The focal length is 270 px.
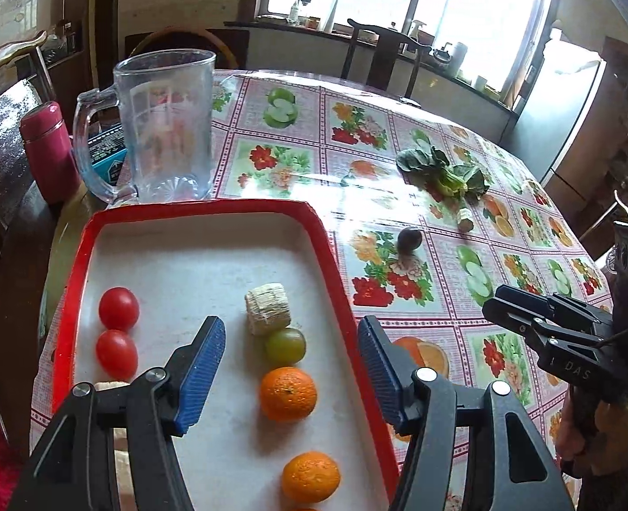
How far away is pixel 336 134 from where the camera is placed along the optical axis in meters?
0.366

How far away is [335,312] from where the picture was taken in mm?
206

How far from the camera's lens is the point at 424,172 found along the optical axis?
0.363 meters

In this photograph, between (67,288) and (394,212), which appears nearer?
(67,288)

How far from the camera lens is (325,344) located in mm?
197

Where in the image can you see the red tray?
(326, 243)

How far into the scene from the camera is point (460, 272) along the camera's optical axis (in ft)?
0.939

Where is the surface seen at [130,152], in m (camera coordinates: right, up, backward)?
(-0.148, 0.085, -0.174)

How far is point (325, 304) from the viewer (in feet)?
0.703

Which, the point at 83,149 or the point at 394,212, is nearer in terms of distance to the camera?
the point at 83,149

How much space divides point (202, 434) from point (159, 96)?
0.232 meters

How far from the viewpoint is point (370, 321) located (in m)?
0.109

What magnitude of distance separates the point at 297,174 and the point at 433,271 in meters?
0.191

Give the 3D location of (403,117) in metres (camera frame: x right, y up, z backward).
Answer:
(0.167, 0.247, -0.430)

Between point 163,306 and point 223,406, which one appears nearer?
point 223,406

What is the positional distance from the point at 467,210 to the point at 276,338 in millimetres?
305

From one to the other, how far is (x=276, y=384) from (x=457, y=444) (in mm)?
167

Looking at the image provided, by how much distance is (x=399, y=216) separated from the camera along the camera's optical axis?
1.034 ft

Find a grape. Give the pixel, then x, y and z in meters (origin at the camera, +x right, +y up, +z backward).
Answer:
(285, 344), at (-0.018, -0.057, -0.168)
